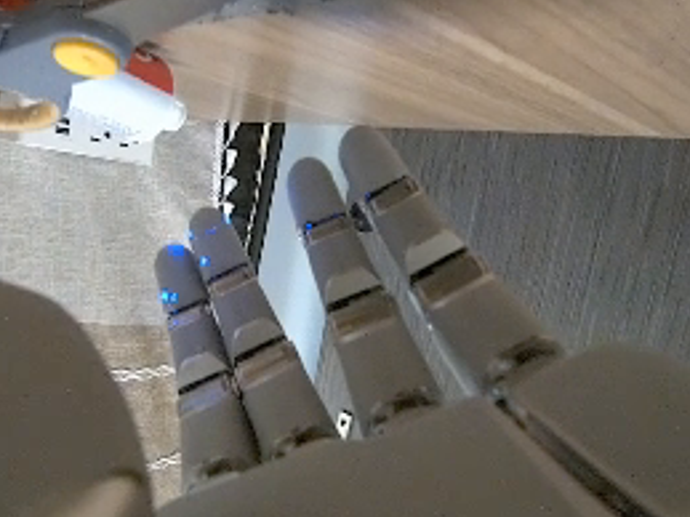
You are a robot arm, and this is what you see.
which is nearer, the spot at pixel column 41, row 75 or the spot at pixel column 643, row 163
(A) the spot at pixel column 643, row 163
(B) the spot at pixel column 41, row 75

B

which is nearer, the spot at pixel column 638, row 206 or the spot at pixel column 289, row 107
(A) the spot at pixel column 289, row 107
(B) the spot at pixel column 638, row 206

A

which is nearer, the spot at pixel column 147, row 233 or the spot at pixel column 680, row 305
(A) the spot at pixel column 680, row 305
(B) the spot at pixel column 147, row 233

B

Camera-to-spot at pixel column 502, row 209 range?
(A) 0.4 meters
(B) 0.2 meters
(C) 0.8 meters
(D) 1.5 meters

D

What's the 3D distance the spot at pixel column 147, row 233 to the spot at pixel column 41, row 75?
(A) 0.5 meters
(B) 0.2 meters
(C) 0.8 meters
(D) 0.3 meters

A

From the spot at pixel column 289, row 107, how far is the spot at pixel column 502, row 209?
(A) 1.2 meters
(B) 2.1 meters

A

